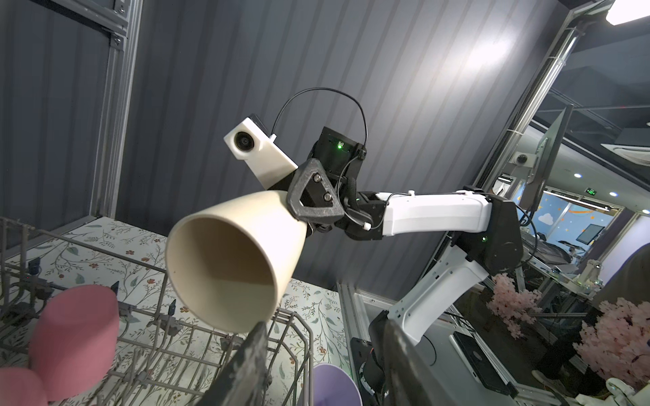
If the dish rack at pixel (x=154, y=367) were knocked straight sideways toward the farther of the photo's left and right edges, which edge would it head for, right or left? right
Of two statements, 'the dish rack at pixel (x=154, y=367) is left of the centre' and 'the dish rack at pixel (x=154, y=367) is right of the centre', which is true, the first or the second? the first
